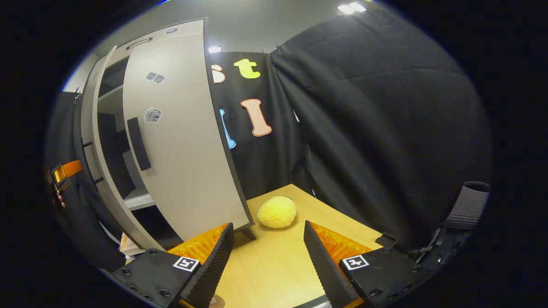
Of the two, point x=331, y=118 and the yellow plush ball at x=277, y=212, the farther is point x=331, y=118.
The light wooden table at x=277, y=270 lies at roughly 34.5 centimeters from the camera.
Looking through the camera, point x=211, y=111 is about 37.0 centimeters away.
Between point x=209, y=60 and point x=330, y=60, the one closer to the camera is point x=209, y=60.
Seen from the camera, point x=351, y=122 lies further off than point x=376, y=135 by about 10.3 centimeters.
